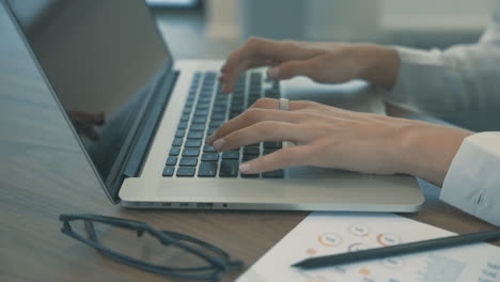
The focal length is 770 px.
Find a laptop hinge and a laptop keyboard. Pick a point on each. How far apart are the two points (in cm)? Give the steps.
Laptop hinge: pixel (150, 126), depth ≈ 74.8 cm
Laptop keyboard: pixel (209, 120), depth ≈ 76.9 cm
Offset in the image plane ≈ 5.8 cm
Depth offset = 76.9 - 74.8 = 2.1 cm
Straight-line distance = sqrt(offset in the image plane^2 + depth offset^2) = sqrt(5.8^2 + 2.1^2) = 6.2 cm
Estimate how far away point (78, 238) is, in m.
0.599
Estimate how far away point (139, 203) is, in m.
0.636
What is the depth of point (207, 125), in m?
0.755
